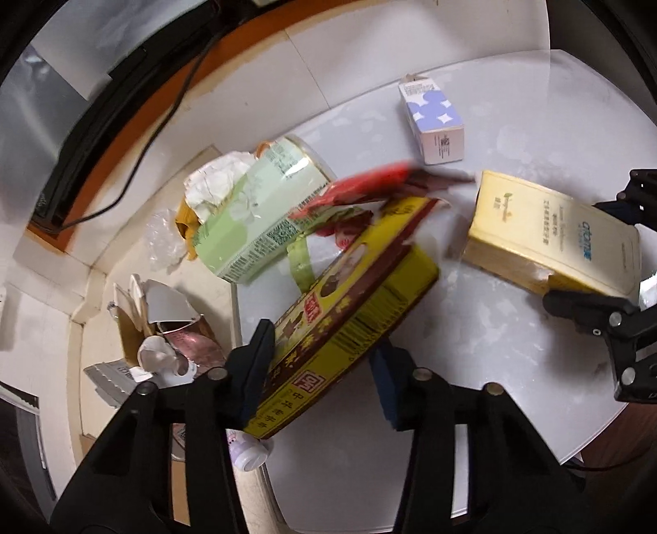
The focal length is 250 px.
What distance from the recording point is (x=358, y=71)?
239mm

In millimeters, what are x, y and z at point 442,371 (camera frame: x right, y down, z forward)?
(67, 63, 122)

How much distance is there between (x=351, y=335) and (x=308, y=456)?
0.104 meters

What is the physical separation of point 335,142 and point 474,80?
19.4cm

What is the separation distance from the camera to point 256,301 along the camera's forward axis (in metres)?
0.195

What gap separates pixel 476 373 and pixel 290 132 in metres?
0.306

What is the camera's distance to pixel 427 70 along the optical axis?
238mm

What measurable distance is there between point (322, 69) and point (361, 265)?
0.253 m

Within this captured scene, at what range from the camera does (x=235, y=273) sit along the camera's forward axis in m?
0.175

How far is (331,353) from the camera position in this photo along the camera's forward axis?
0.310 feet

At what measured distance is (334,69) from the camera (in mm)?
234

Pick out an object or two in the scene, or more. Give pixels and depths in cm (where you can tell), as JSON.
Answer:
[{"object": "yellow box", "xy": [353, 312], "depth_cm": 9.1}, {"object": "small blue-and-white carton", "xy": [435, 119], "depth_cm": 15.9}, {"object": "green wrapped pack", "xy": [255, 222], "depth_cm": 16.0}, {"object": "table", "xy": [513, 370], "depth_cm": 10.3}, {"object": "little white bottle", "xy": [249, 452], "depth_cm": 12.2}, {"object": "red wrapper", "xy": [370, 185]}]

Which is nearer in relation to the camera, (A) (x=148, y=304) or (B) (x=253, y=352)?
(B) (x=253, y=352)

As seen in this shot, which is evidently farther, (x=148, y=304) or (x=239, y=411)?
(x=148, y=304)

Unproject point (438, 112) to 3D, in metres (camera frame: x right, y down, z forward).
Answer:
(0.090, -0.114, 0.161)

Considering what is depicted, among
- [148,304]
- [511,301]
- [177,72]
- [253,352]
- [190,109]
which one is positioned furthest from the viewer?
[190,109]

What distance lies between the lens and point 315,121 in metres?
0.275

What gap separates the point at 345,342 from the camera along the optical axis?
94mm
